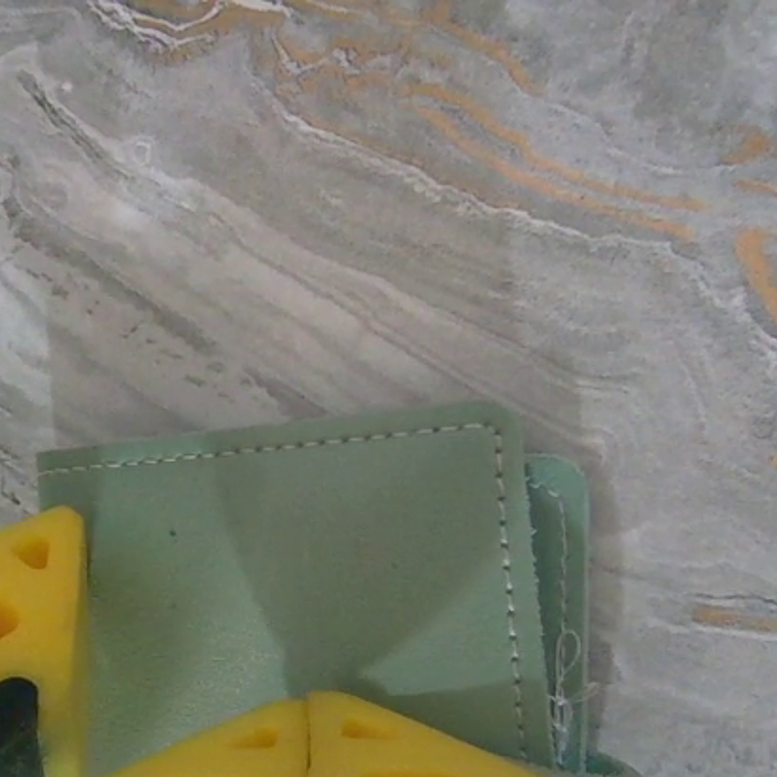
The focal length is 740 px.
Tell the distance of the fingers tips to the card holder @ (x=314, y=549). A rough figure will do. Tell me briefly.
The distance separating the card holder @ (x=314, y=549) from the fingertips is 2 centimeters.
